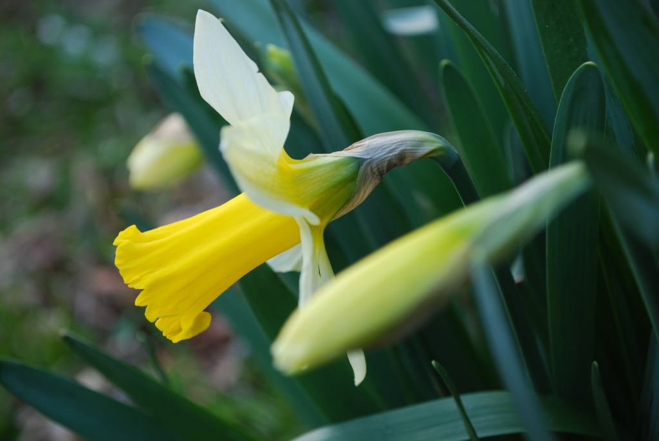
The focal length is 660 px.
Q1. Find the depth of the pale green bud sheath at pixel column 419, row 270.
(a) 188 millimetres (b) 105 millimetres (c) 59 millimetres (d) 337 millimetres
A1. (b) 105 millimetres

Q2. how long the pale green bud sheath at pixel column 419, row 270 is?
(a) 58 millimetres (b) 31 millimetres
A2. (a) 58 millimetres

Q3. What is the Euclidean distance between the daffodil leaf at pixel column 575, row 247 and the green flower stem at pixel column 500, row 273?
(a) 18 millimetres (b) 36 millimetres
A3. (a) 18 millimetres

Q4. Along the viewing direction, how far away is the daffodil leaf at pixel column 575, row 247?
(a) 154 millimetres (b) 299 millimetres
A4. (a) 154 millimetres

